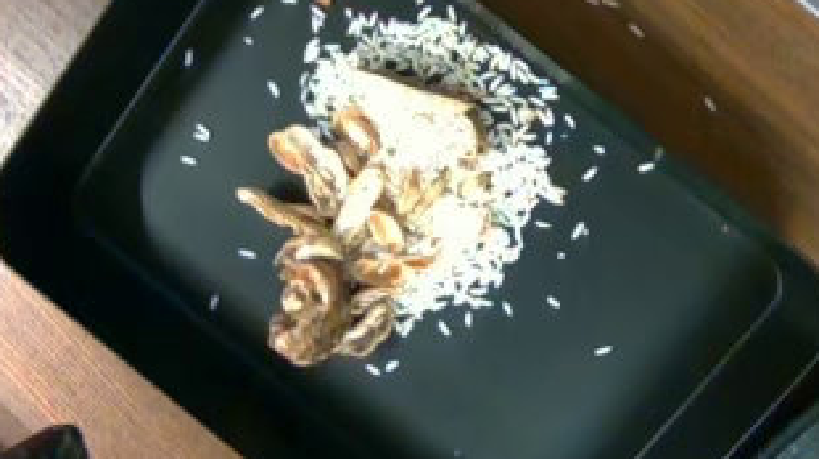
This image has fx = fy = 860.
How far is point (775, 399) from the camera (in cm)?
31.1
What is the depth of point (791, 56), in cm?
31.8
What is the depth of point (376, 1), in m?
0.33
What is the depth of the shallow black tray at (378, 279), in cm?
33.3
